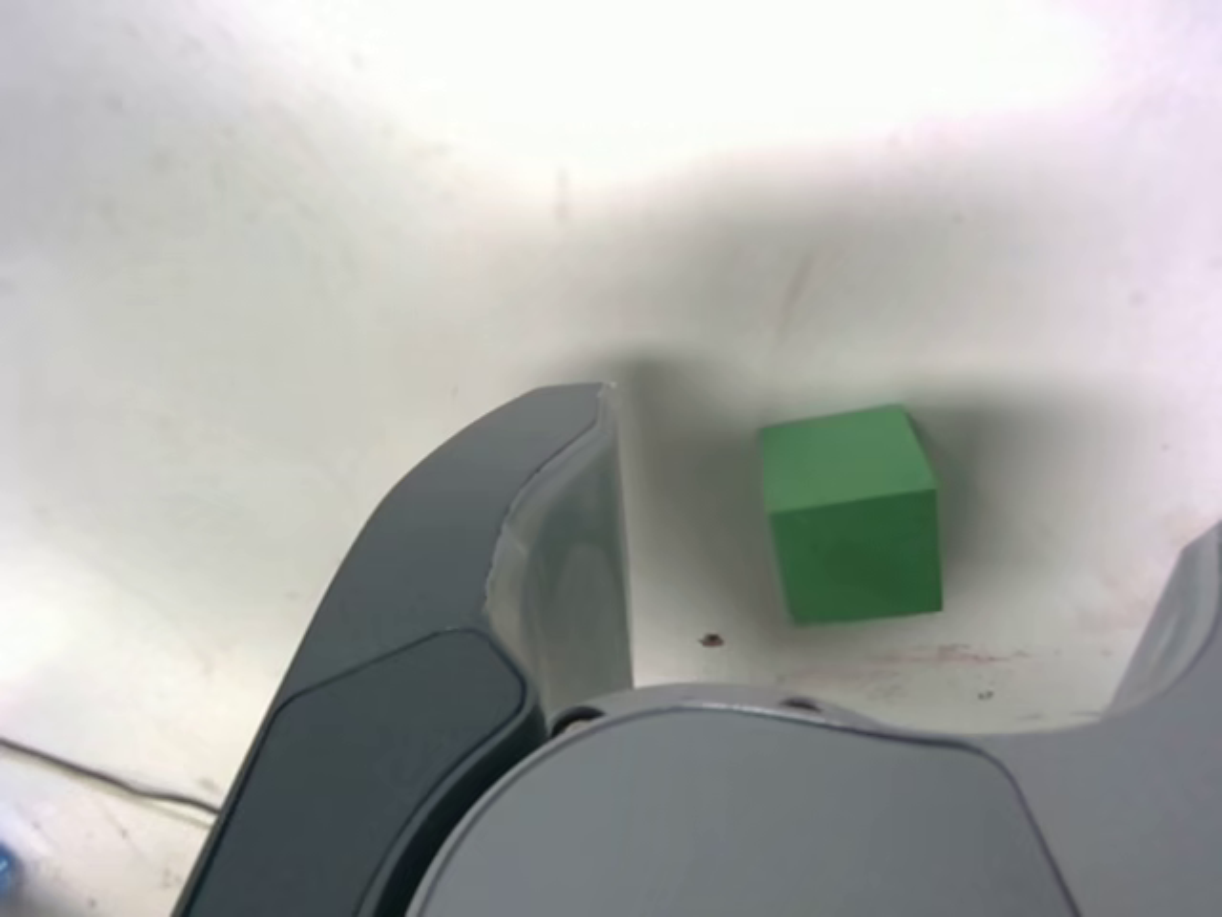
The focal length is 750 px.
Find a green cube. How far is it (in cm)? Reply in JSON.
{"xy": [850, 488], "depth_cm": 17.5}
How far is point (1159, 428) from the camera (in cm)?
19.3
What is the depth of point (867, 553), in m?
0.179
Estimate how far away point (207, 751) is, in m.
0.330
